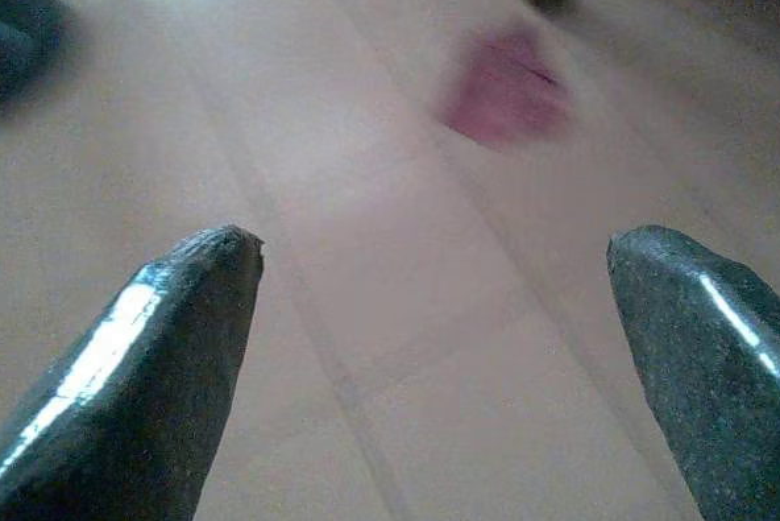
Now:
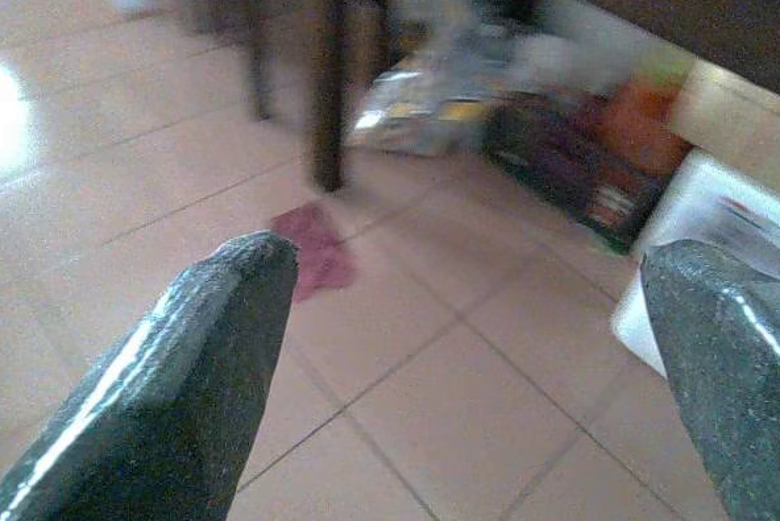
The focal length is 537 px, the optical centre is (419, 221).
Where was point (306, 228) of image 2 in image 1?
[513, 57]
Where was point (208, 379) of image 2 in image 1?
on the gripper
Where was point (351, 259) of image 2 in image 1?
[564, 101]
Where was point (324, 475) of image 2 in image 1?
[510, 363]
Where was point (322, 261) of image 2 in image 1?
[530, 103]
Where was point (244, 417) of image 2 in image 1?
on the gripper
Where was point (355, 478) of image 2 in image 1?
[545, 374]
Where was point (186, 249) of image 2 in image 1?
[370, 67]
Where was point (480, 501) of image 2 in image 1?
hidden
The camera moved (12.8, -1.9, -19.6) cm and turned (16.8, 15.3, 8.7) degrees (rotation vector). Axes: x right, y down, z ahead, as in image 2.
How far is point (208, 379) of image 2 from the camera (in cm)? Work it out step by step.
Match in image 1: it moves with the camera, so can't triangulate
Depth by eye ≈ 6.8 cm
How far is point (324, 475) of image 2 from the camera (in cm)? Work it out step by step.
Match in image 1: (510, 363)
Lens distortion: small
Corrected for the turn = (510, 363) rotated by (-16.8, -15.3, -8.7) degrees = (403, 541)
Shift in x = 403 − 324 = 79 px
Pixels from centre = 403 − 419 = -16 px
Depth = (focal length × move right − pixels from centre × move ahead) ÷ shift = (537 × 12.8 − (-16) × (-19.6)) ÷ 79 = (6873.6 − 313.6) ÷ 79 = 6560 ÷ 79 = 83.0 cm
